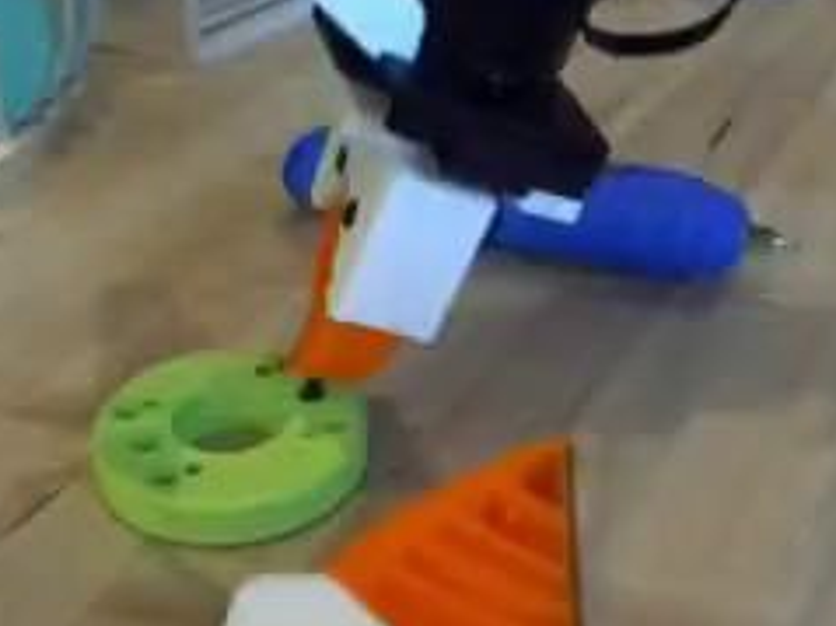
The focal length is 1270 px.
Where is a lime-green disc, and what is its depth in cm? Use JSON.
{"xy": [229, 442], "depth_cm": 44.5}
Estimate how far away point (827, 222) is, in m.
0.615
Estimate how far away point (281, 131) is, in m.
0.655
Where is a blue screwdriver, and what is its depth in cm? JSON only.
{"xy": [666, 229], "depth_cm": 53.1}
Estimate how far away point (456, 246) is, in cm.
37.2
